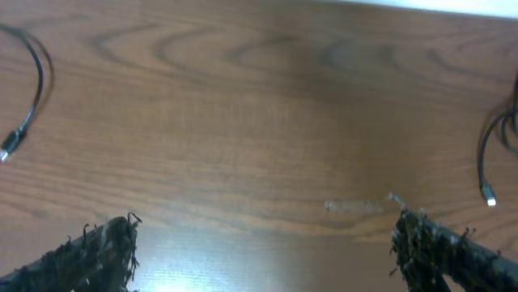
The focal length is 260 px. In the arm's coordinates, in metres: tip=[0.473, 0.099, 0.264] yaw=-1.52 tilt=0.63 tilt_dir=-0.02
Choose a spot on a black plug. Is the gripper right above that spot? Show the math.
Black plug: at (14, 138)
Going straight down, the gripper lands at: (247, 209)
Gap right in the picture ~ -0.314 m
Gap up in the picture ~ 0.091 m
Picture right, in the arm's axes = (cos(yaw), sin(yaw)) = (cos(-1.52), sin(-1.52)) = (0.051, -0.999)
Picture up, in the arm's axes = (-sin(yaw), cos(yaw)) = (0.999, 0.051)
Move = gap right * picture right + gap up * picture up = -0.314 * (0.051, -0.999) + 0.091 * (0.999, 0.051) = (0.075, 0.318) m
Target = tip + move = (0.473, 0.099) + (0.075, 0.318) = (0.548, 0.417) m
Distance to move = sqrt(0.075**2 + 0.318**2) = 0.327 m
Lined up (within 0.02 m)? 0.327 >= 0.02, so no
